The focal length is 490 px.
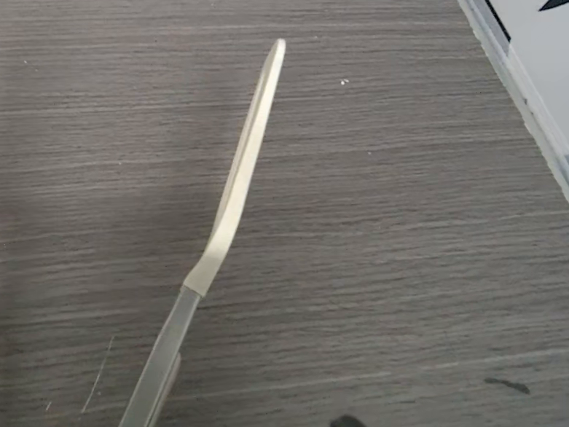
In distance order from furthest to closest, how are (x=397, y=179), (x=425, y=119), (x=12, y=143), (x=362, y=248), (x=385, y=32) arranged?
(x=385, y=32), (x=425, y=119), (x=397, y=179), (x=362, y=248), (x=12, y=143)

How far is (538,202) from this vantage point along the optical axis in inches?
11.89

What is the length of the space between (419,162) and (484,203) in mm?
35

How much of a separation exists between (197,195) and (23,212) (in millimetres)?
80

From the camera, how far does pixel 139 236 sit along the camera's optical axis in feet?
0.692

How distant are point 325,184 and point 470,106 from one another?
0.108 metres

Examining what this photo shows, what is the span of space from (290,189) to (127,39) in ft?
0.382

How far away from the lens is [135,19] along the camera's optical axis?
0.262 m

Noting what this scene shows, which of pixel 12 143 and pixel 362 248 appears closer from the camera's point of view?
pixel 12 143

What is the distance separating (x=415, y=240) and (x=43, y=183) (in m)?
0.177

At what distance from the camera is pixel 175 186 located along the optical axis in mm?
227

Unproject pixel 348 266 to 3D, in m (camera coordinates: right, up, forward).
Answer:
(0.025, -0.022, 0.245)

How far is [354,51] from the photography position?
0.309 m

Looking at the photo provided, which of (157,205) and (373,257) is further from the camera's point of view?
(373,257)

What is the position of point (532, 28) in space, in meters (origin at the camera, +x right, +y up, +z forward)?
(0.161, 0.122, 0.399)

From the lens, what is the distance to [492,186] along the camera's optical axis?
297 millimetres

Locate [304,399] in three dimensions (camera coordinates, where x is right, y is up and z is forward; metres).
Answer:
(0.005, -0.068, 0.212)

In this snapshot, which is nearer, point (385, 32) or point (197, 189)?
point (197, 189)

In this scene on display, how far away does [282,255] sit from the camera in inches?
9.23

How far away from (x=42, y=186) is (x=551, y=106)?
33.8cm

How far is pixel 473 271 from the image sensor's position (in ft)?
0.883

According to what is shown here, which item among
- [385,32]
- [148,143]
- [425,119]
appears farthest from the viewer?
[385,32]

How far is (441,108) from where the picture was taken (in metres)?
0.310
